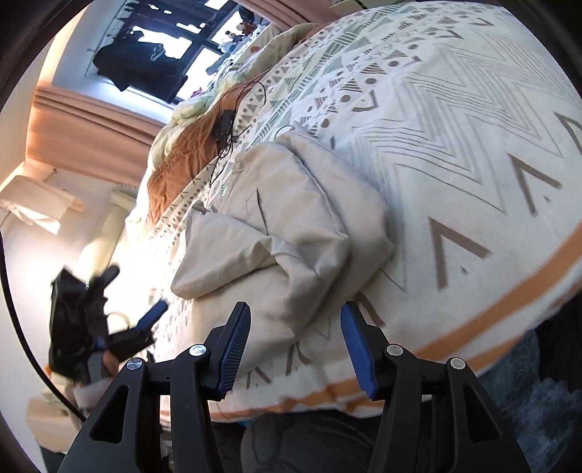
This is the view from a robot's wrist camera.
Operator: What's the z-distance of point 159,201 from the camera? In inches, please.
Robot: 35.6
Operator: Estimate the distance from the camera to point 459,267. In inches, please.
Robot: 4.1
Operator: Can you tell how far the patterned bedspread near 455,153 is from the camera? In inches, please.
Robot: 4.6
Operator: i need the depth for point 170,337
In inches, please.
Robot: 21.2
Operator: Work out whether point 274,416 or point 307,426 is the more distant one.
Robot: point 274,416
Operator: I need to know: is point 442,201 over 8 inches from the camera?
Robot: no
